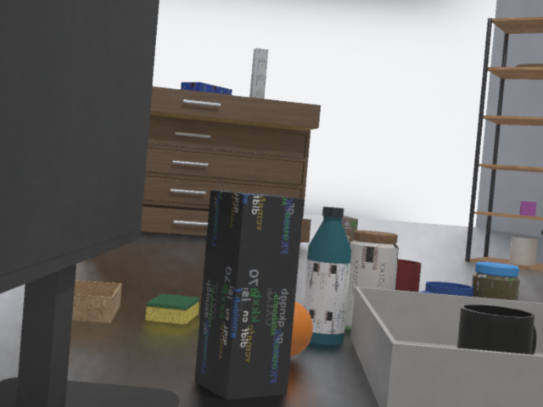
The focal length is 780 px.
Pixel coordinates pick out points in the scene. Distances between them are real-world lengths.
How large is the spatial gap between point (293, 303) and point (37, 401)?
28.1cm

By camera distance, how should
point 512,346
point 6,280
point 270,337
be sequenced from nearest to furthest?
point 6,280, point 270,337, point 512,346

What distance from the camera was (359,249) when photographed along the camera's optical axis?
1198 mm

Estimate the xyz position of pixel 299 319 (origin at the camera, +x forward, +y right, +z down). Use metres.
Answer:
(0.951, 0.033, 0.141)

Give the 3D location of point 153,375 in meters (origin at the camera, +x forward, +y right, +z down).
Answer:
(0.838, -0.126, 0.184)

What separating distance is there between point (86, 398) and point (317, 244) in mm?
460

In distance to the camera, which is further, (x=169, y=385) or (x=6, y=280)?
(x=169, y=385)

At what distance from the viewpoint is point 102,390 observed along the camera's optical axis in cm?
72.9

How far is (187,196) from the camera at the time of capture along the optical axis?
2764 millimetres

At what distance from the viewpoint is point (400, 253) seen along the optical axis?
2.76m

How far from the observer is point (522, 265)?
2.58 metres

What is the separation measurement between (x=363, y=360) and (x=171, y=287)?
1.990ft

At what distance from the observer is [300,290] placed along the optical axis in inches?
62.92

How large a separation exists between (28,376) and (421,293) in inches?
25.80

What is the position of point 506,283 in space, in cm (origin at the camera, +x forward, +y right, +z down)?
(115.5, 34.6, 11.8)

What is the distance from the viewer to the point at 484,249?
9.355ft

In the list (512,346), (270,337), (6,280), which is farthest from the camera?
(512,346)

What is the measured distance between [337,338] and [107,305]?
0.32 meters

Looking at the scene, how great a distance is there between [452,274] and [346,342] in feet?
3.83

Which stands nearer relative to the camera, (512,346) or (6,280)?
(6,280)

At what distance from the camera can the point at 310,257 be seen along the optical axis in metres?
1.09

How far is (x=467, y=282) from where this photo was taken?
2.01 meters
